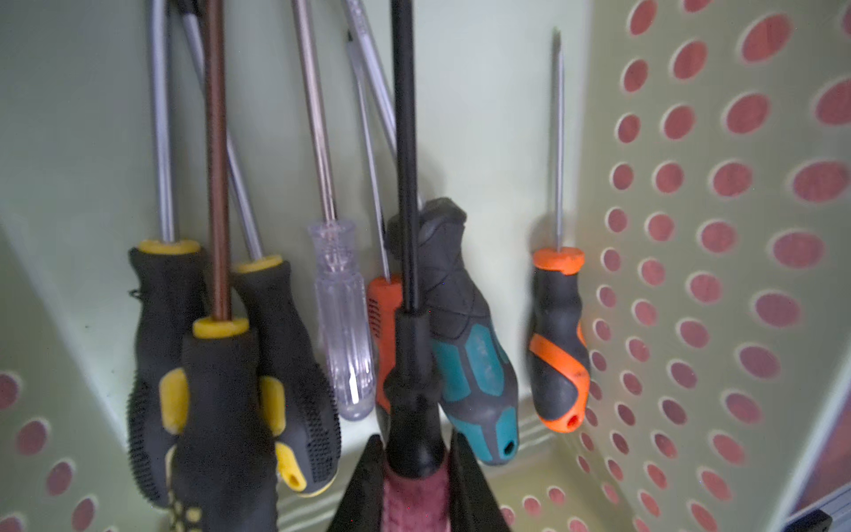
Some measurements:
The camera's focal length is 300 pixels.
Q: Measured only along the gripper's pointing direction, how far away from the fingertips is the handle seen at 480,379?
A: About 0.019 m
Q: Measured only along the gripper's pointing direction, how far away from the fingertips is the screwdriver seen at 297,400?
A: About 0.008 m
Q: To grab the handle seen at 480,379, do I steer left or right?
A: Right
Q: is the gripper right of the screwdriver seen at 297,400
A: Yes
